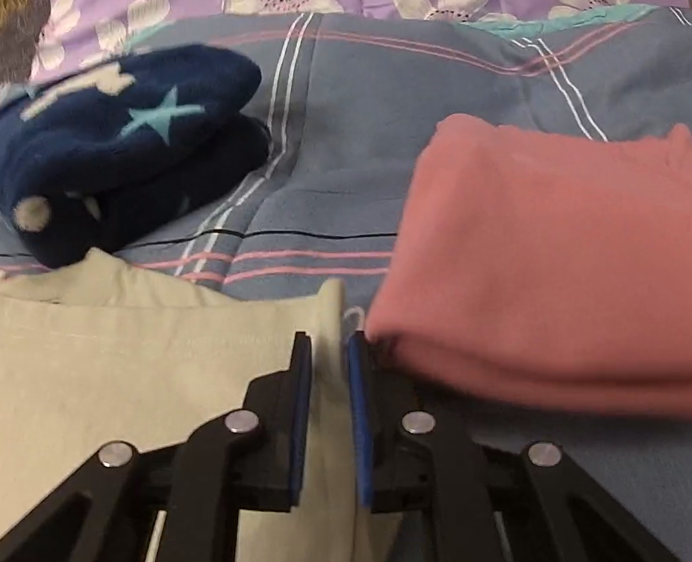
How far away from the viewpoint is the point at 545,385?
114mm

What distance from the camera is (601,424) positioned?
0.118 meters

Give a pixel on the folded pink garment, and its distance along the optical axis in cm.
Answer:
[582, 269], 13.0 cm

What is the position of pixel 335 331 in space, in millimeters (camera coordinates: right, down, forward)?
(-3, 18, 143)

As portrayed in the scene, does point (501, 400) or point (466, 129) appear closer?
point (501, 400)

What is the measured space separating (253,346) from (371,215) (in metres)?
0.119

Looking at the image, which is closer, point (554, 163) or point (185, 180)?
point (554, 163)

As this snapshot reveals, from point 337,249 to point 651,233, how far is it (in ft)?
0.492

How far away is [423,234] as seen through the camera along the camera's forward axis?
0.143m

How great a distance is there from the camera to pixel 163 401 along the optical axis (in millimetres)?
137

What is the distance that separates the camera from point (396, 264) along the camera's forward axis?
14.0 cm

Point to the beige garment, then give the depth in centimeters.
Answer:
[60,403], 13.8 centimeters

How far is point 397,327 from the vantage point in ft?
0.404

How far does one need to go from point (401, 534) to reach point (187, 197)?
0.234m

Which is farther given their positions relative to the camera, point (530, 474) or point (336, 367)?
point (336, 367)

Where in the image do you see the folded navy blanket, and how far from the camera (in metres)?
(114, 148), 0.206 metres

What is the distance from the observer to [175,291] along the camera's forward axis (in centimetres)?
17.5

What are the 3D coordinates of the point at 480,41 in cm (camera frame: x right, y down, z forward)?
(17.3, -29.3, 42.6)

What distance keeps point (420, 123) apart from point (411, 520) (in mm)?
321

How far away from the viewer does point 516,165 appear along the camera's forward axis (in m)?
0.167
